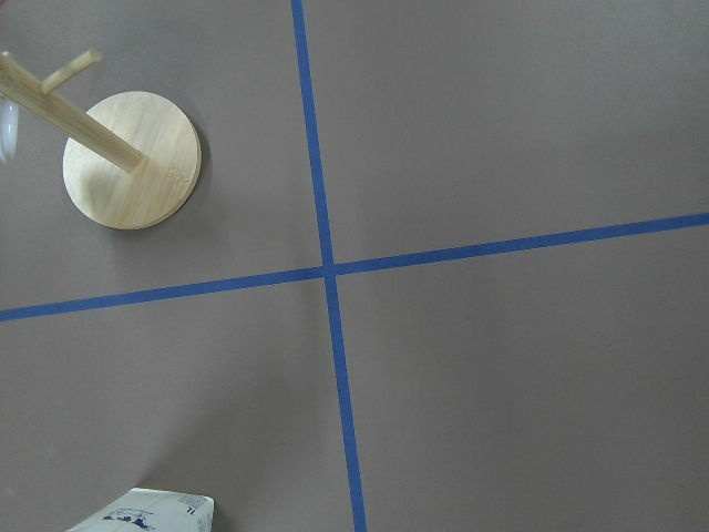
camera range to the spot at pixel (x=493, y=416) - 425 mm
the spot at pixel (x=281, y=380) depth from viewpoint - 443 mm
the spot at pixel (x=106, y=70) distance from viewpoint - 491 mm
the spot at pixel (x=617, y=239) observed depth - 432 mm
the spot at pixel (x=617, y=239) ↔ the spot at pixel (x=493, y=416) distance - 180 mm
distance camera to the spot at pixel (x=504, y=317) - 433 mm
